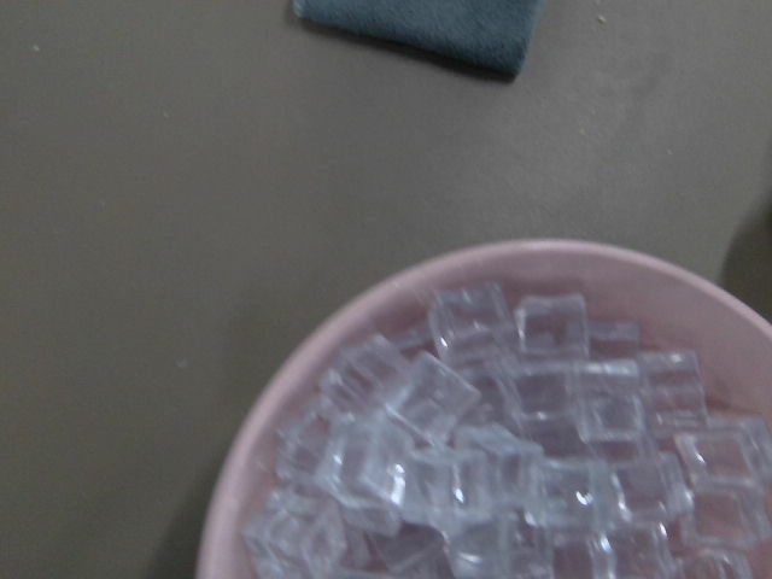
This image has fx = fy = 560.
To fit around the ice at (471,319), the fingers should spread 1.1 inches.
